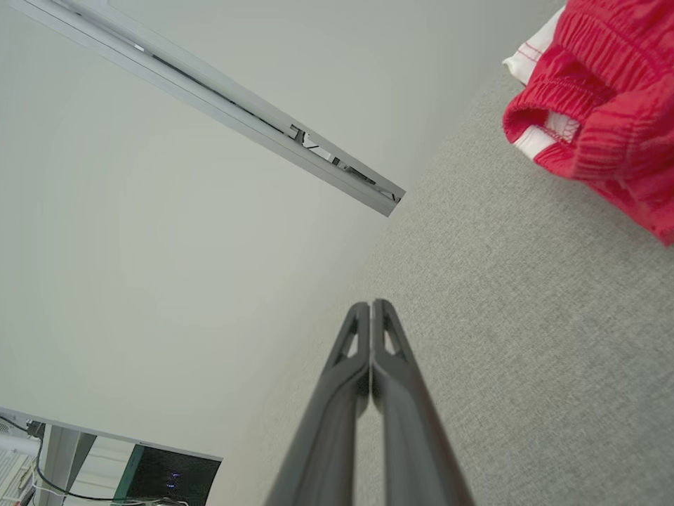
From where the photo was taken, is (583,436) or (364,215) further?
(364,215)

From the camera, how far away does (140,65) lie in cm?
60.0

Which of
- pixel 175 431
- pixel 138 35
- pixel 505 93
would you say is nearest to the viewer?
pixel 505 93

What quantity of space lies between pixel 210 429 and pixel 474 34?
1.128 metres

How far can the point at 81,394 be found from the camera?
88.4 cm

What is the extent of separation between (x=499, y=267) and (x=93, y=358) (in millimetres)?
964

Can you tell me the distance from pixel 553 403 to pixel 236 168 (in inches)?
25.92

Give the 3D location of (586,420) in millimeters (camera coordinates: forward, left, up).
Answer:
(116, -94, -63)

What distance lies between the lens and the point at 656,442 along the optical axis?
0.095 meters

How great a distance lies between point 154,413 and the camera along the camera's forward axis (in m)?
0.935

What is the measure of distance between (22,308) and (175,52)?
63.1cm

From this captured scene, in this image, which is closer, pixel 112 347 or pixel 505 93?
pixel 505 93

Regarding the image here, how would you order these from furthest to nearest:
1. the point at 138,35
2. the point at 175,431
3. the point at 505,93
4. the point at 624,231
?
the point at 175,431 → the point at 138,35 → the point at 505,93 → the point at 624,231

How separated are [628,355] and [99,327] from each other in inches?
37.55

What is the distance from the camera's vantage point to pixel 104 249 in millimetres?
734

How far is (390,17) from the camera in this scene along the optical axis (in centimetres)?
57.9

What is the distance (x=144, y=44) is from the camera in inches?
23.21

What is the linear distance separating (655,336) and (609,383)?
23 millimetres

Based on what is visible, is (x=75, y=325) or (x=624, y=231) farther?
(x=75, y=325)

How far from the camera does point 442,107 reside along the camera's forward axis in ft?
2.109

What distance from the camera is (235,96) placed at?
0.632 metres

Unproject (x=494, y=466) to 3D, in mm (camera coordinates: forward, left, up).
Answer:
(138, -69, -93)

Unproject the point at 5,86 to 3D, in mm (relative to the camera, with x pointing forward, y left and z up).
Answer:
(595, 529, 266)
